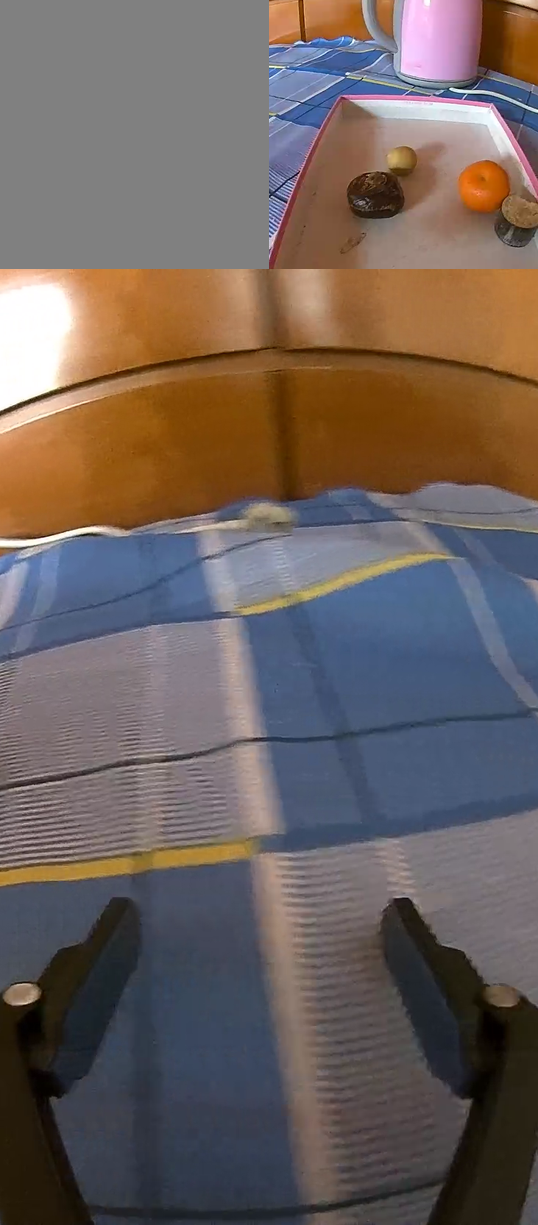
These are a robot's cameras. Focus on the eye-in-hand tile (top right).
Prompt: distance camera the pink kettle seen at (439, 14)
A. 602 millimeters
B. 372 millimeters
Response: B.

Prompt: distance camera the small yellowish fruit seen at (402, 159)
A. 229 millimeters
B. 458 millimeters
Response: A.

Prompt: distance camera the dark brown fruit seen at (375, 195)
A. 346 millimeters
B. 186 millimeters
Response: B.

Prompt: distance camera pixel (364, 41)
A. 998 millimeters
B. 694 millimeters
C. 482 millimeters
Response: B.

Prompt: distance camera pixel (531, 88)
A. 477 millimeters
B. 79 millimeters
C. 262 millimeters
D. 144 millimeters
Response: A.

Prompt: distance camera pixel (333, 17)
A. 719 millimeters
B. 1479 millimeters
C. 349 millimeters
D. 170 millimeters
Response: A.

